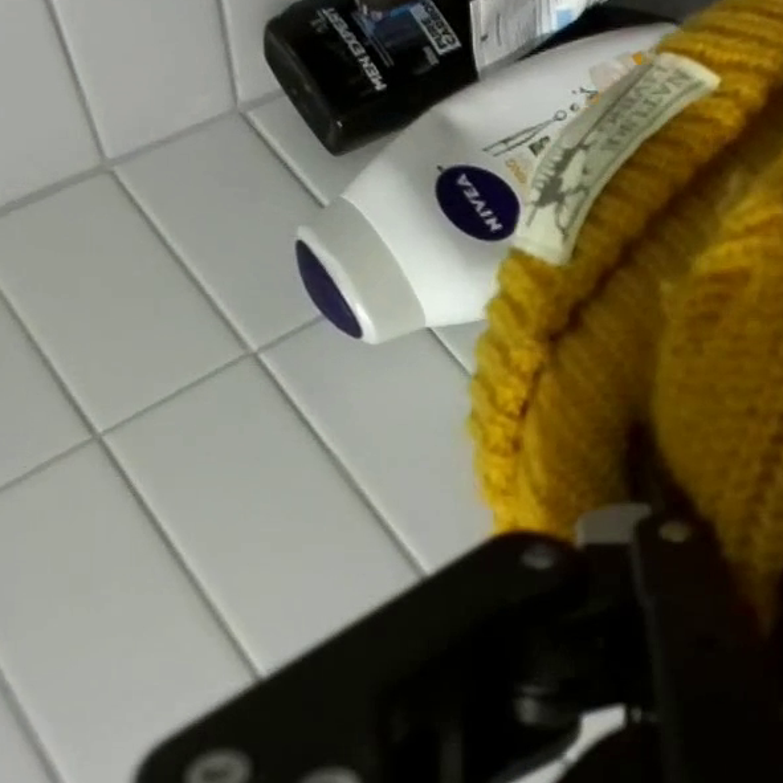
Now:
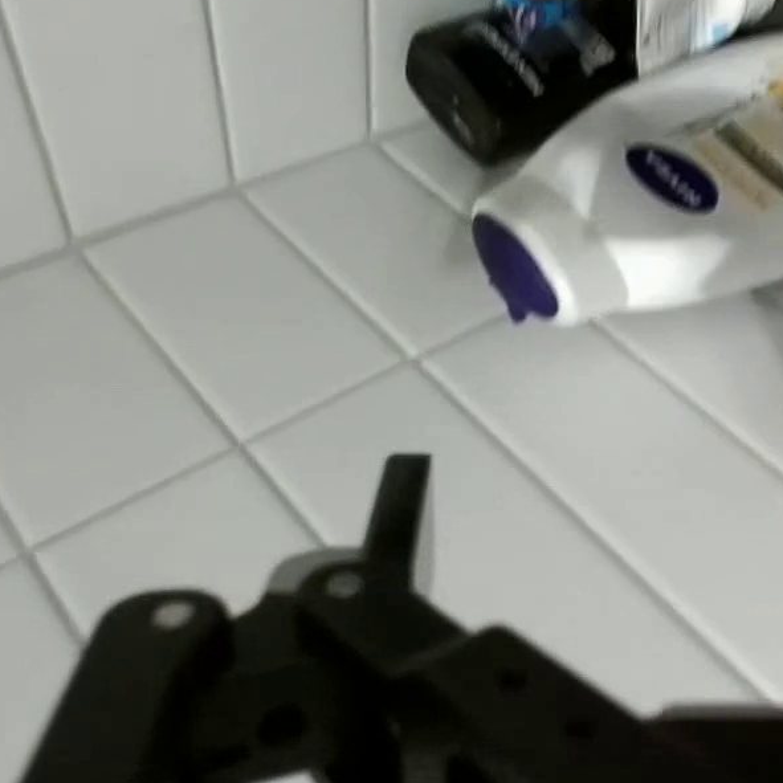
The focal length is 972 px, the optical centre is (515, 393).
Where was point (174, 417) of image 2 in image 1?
[42, 408]
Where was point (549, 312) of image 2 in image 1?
[355, 334]
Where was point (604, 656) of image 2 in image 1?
hidden
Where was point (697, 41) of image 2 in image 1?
[542, 28]
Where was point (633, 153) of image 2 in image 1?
[445, 177]
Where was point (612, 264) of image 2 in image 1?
[409, 290]
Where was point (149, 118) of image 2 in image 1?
[10, 122]
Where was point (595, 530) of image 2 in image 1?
[387, 518]
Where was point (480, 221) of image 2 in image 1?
[299, 246]
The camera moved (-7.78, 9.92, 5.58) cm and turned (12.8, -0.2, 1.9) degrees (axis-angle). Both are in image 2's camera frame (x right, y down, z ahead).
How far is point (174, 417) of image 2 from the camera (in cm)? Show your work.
Match in image 1: (42, 408)
Lens distortion: small
With the camera's turn undone = (42, 408) rotated by (-12.8, 0.2, -1.9) degrees = (36, 646)
Parallax in y = 646 − 417 = 229 px
Pixels from centre = 646 − 393 = 253 px
Depth = (focal length × move down − pixels from centre × move ahead) ÷ parallax = (972 × 9.92 − 253 × 5.58) ÷ 229 = (9642.24 − 1411.74) ÷ 229 = 8230.5 ÷ 229 = 35.9 cm
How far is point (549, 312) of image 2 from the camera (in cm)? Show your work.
Match in image 1: (355, 334)
Lens distortion: small
With the camera's turn undone = (355, 334) rotated by (-12.8, 0.2, -1.9) degrees = (358, 558)
Parallax in y = 558 − 312 = 246 px
Pixels from centre = 558 − 393 = 165 px
Depth = (focal length × move down − pixels from centre × move ahead) ÷ parallax = (972 × 9.92 − 165 × 5.58) ÷ 246 = (9642.24 − 920.7) ÷ 246 = 8721.54 ÷ 246 = 35.5 cm
